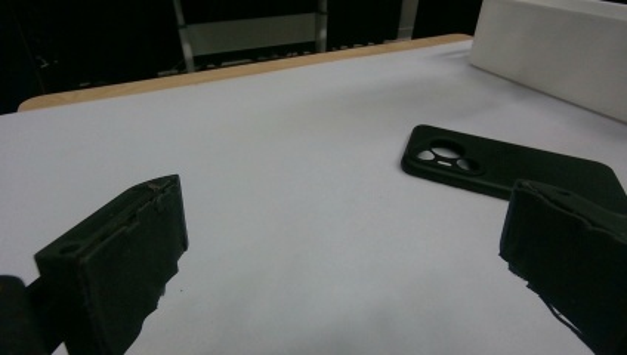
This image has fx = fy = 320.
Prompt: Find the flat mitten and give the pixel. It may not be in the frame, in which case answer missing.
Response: missing

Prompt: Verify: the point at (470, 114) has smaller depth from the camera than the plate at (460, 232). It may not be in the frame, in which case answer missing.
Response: missing

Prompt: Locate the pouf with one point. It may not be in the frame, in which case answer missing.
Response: missing

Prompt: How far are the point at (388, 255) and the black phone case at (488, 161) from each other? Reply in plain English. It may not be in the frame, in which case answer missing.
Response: It's about 13.2 centimeters.

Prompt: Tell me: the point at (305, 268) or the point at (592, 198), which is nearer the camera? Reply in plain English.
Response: The point at (305, 268), it seems.

